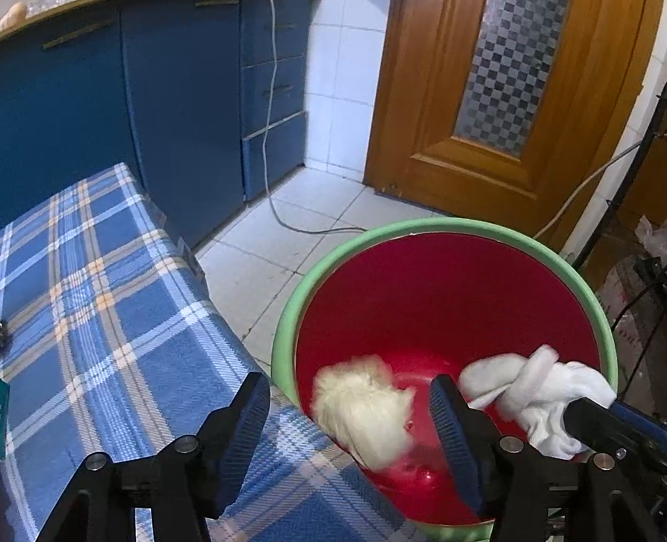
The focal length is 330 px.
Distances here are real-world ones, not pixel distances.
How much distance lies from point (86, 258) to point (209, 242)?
880 millimetres

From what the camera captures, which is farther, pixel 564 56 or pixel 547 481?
pixel 564 56

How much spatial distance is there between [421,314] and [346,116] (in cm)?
108.0

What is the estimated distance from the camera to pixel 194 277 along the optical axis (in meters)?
0.198

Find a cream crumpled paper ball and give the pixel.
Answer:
(360, 415)

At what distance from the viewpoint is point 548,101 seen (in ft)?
2.618

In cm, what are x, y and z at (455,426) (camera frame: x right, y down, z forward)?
(3.5, 4.5, 8.3)

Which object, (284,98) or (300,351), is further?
(284,98)

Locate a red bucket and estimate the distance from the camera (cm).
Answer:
(414, 227), 26.7 cm

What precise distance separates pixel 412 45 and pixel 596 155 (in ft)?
2.369

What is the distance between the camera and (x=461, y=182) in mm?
1108

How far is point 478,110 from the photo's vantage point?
36.67 inches

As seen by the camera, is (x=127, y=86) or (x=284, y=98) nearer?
(x=127, y=86)

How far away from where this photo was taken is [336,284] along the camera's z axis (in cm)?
25.1

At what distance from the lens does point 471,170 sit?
3.510ft

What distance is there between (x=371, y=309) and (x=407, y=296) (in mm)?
39

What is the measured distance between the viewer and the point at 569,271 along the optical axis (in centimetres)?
21.7

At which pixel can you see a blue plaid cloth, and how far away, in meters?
[92, 275], 0.187 meters

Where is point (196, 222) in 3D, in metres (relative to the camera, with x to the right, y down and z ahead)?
(-0.417, -0.150, 0.939)

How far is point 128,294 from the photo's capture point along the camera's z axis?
0.178 meters
